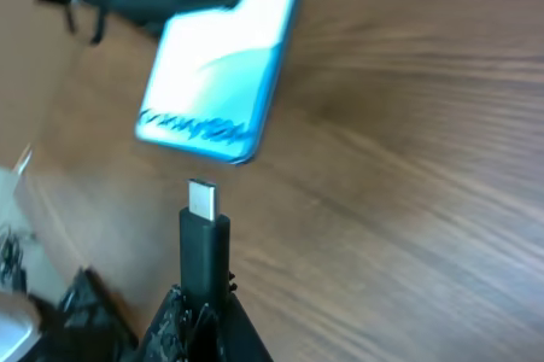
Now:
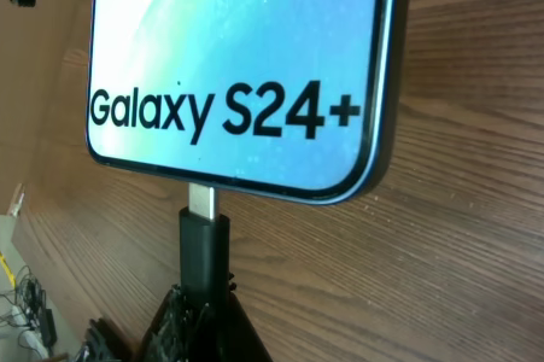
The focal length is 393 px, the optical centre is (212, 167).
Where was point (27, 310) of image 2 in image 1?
[1, 266]
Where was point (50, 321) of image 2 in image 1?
[23, 278]
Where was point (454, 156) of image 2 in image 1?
[370, 180]
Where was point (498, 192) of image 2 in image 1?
[392, 209]
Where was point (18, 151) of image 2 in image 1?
[32, 116]
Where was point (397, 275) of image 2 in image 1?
[317, 258]
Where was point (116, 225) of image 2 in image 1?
[112, 194]
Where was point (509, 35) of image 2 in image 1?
[421, 102]
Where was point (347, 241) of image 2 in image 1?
[289, 230]
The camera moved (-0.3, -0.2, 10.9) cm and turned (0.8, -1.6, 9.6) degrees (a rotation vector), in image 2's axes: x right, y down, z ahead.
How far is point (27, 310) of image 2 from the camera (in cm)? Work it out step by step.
In image 1: (1, 266)
Lens distortion: small
Without the rotation = (1, 266) rotated by (-0.8, 1.6, -9.6) degrees = (34, 303)
Shift in x = 34 - 27 = 7 px, too small to triangulate
Depth by eye ≈ 247.2 cm
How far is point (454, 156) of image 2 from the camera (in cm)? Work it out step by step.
In image 1: (370, 180)
Lens distortion: small
Without the rotation = (370, 180) rotated by (-0.8, 1.6, -9.6) degrees = (383, 158)
Shift in x = 383 - 454 = -71 px
Pixels from centre = 383 - 212 = 171 px
Depth = (focal length × move right - pixels from centre × move ahead) / shift = (393 × (-0.3) - 171 × 10.9) / (-71) = (-117.9 - 1863.9) / (-71) = -1981.8 / (-71) = 27.9 cm
